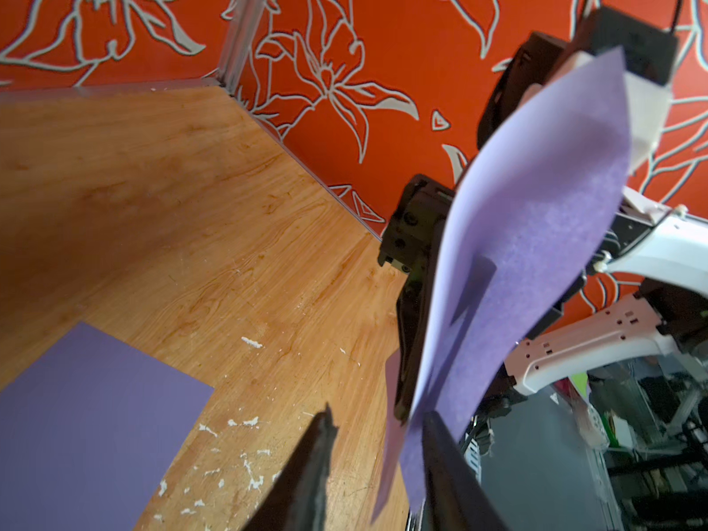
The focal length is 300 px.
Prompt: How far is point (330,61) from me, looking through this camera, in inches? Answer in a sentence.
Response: Point (330,61) sits 25.3 inches from the camera.

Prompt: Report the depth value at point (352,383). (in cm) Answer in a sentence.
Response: Point (352,383) sits 45.5 centimetres from the camera.

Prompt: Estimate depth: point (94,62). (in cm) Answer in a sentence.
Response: Point (94,62) lies at roughly 47.7 centimetres from the camera.

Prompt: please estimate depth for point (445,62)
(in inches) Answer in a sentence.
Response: Point (445,62) is at a depth of 22.3 inches.

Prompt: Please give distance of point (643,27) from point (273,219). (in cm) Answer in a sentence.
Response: The distance from point (643,27) to point (273,219) is 51.7 centimetres.

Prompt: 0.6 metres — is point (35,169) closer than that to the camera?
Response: Yes.

